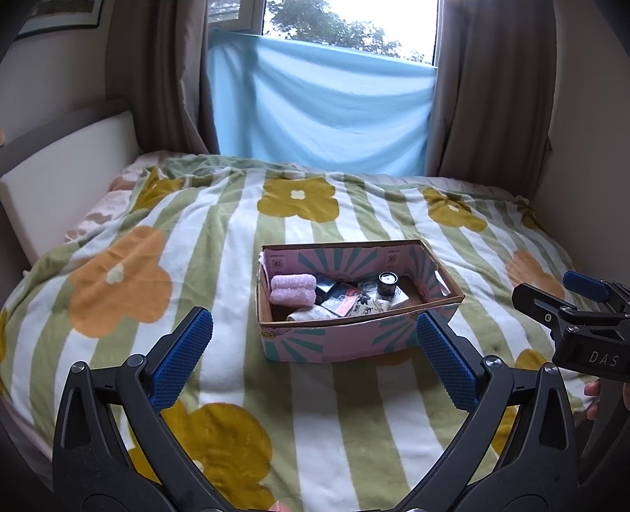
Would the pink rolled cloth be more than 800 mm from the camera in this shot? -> no
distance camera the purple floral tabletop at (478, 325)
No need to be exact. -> can't see any purple floral tabletop
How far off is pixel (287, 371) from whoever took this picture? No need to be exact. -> around 333 mm
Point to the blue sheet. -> (327, 106)
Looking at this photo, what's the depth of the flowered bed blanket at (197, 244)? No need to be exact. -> around 486 mm
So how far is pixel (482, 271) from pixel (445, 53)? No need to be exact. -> around 900 mm
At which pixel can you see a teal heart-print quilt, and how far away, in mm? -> no teal heart-print quilt in view
